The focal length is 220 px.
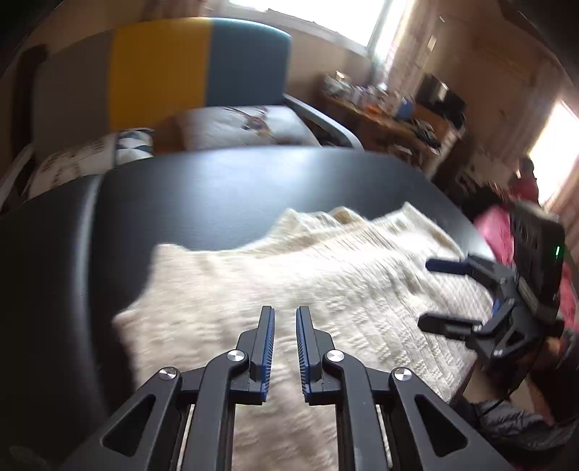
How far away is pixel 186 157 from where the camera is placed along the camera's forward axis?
0.34m

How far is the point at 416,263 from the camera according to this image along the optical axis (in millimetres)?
246

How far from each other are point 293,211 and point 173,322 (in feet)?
0.67

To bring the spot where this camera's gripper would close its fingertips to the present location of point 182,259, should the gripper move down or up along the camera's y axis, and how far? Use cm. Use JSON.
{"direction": "up", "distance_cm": 2.6}

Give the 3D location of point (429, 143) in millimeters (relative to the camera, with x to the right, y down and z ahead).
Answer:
(1210, -894, 1419)

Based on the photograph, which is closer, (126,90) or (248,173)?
(248,173)

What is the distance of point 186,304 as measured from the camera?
5.91 inches

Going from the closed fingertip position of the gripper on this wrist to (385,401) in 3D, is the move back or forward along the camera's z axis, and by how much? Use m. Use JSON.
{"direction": "back", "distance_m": 0.070}

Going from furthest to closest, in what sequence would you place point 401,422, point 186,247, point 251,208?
1. point 251,208
2. point 186,247
3. point 401,422

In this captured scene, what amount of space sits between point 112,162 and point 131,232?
0.41m

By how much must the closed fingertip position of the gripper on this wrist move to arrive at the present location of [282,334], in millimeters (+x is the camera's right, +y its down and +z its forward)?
(-1, 26, 20)

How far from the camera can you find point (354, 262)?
0.22m

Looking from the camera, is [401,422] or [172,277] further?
[172,277]

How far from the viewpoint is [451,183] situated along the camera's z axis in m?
2.11

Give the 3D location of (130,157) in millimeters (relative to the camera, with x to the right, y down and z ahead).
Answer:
(-426, -253, 464)

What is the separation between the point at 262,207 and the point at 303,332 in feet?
0.77

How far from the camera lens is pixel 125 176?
278 mm

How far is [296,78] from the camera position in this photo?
1.06m

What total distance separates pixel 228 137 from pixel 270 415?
0.71 metres

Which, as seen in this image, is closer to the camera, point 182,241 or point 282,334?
point 282,334

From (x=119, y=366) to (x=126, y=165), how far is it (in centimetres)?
32.7

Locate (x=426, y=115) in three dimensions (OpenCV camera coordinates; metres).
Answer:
(1.397, -1.329, 1.558)

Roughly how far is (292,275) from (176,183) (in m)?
0.23

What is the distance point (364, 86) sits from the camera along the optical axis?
1291 mm

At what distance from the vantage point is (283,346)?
0.14 m

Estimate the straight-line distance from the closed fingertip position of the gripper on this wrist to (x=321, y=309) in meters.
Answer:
0.06

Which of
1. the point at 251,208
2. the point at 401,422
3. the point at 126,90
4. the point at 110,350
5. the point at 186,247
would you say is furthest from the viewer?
the point at 126,90
